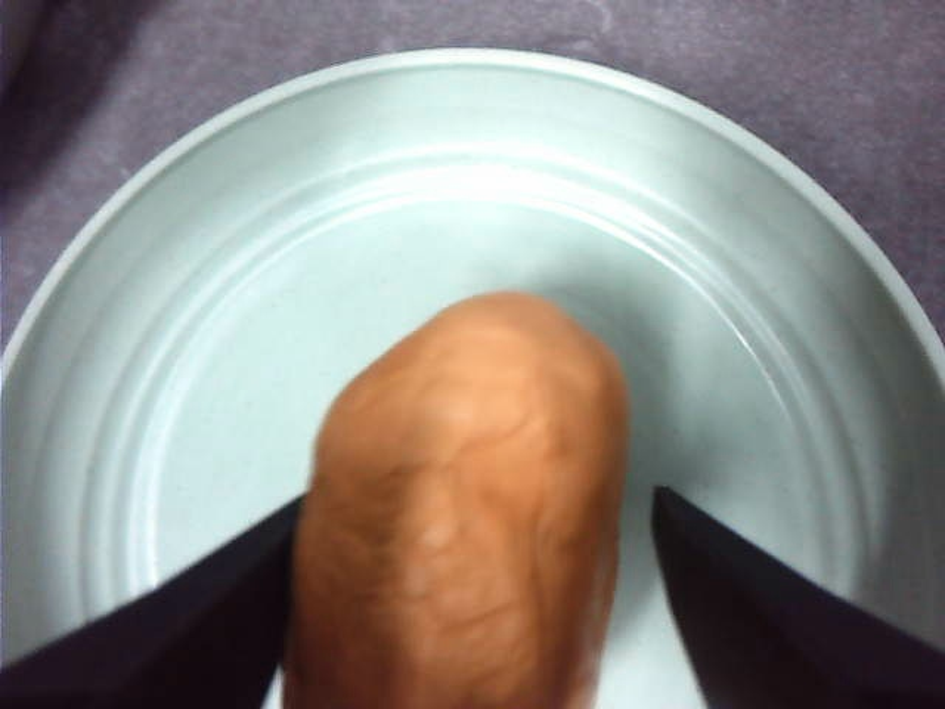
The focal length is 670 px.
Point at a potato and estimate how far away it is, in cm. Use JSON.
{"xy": [445, 443], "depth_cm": 8.4}
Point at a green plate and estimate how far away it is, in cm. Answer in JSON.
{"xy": [192, 297], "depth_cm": 15.8}
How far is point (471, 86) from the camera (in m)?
0.140
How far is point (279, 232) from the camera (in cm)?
15.7
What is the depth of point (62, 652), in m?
0.073
